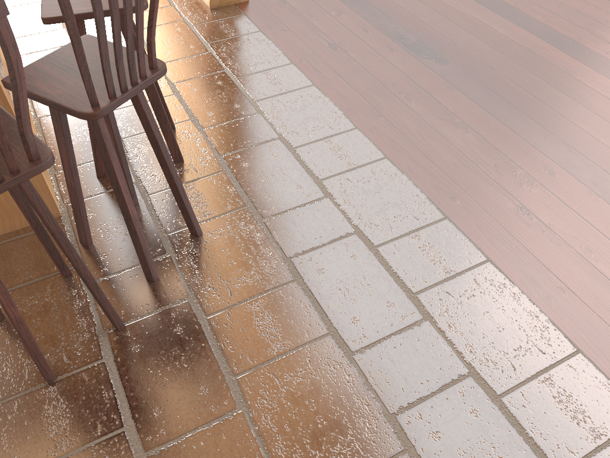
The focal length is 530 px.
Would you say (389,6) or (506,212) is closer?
(506,212)

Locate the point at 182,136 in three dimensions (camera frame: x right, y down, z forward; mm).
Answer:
(-691, -523, 2982)

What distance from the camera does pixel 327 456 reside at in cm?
177

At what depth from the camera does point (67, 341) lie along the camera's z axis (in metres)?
2.07

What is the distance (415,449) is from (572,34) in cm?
336

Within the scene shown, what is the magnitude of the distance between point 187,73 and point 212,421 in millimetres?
2366

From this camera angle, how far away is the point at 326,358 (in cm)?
202

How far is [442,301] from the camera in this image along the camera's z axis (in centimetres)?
221

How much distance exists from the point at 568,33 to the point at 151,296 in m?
3.49

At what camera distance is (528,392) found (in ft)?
6.35

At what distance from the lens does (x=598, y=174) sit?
2.78m

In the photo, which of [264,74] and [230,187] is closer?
[230,187]

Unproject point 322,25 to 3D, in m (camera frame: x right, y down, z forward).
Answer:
(0.13, -1.50, 3.91)

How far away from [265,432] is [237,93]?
2.14 meters

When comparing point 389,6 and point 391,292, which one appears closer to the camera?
point 391,292

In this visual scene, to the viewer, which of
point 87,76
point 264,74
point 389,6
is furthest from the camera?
point 389,6

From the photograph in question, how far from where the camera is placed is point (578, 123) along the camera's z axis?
122 inches

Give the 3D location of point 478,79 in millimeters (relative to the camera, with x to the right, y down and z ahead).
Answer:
(1123, -969, 3417)

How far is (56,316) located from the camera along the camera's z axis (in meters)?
2.15

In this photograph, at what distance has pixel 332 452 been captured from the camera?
1783mm

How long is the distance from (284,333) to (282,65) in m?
2.06

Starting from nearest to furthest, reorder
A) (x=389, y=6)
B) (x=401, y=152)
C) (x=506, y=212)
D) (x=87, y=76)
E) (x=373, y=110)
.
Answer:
(x=87, y=76), (x=506, y=212), (x=401, y=152), (x=373, y=110), (x=389, y=6)

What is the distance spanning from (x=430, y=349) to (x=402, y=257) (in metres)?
0.47
